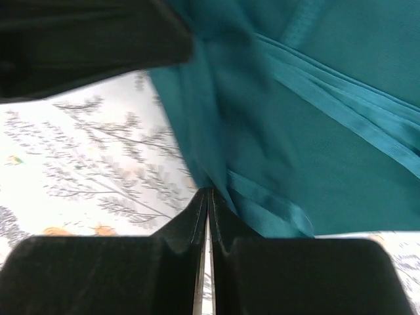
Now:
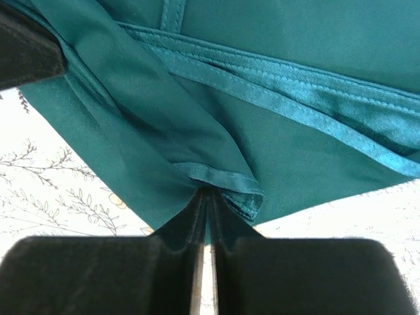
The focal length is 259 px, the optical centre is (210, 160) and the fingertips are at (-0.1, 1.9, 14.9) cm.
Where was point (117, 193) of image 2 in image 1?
[195, 177]
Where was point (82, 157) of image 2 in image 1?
[174, 138]
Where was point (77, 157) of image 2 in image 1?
[169, 137]
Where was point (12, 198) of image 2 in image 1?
[99, 163]
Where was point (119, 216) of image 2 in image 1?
[188, 198]
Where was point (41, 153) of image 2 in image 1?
[139, 128]
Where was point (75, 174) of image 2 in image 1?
[160, 152]
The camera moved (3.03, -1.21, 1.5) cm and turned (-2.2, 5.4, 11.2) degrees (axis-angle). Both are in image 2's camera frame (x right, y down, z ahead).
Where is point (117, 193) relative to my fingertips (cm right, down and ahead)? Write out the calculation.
In image 1: (195, 177)
Lens distortion: small
Without the rotation = (195, 177) rotated by (2.2, -5.4, -11.2) degrees = (173, 172)
Shift in x = 173 - 117 = 56 px
Pixels from centre = 173 - 210 = -37 px
Depth = (focal length × move right - pixels from centre × move ahead) / shift = (259 × 3.03 - (-37) × 1.5) / 56 = (784.77 - (-55.5)) / 56 = 840.27 / 56 = 15.0 cm
Right of the camera = (x - centre x) × depth / focal length = (117 - 210) × 15.0 / 259 = -5.4 cm
Down from the camera = (y - centre y) × depth / focal length = (193 - 160) × 15.0 / 259 = 1.9 cm
From the fingertips = (right, down, depth) - fingertips = (-5.4, 1.9, 15.0) - (-0.1, 1.9, 14.9) = (-5.3, 0.0, 0.1) cm
Is that point where the fingertips would close? no
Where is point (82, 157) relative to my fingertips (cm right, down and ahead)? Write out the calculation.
In image 1: (174, 138)
Lens distortion: small
Without the rotation = (174, 138) rotated by (2.2, -5.4, -11.2) degrees = (144, 138)
Shift in x = 144 - 82 = 62 px
Pixels from centre = 144 - 210 = -66 px
Depth = (focal length × move right - pixels from centre × move ahead) / shift = (259 × 3.03 - (-66) × 1.5) / 62 = (784.77 - (-99)) / 62 = 883.77 / 62 = 14.3 cm
Right of the camera = (x - centre x) × depth / focal length = (82 - 210) × 14.3 / 259 = -7.1 cm
Down from the camera = (y - centre y) × depth / focal length = (157 - 160) × 14.3 / 259 = -0.2 cm
From the fingertips = (right, down, depth) - fingertips = (-7.1, -0.2, 14.3) - (-0.1, 1.9, 14.9) = (-7.0, -2.1, -0.6) cm
Is that point where the fingertips would close? no
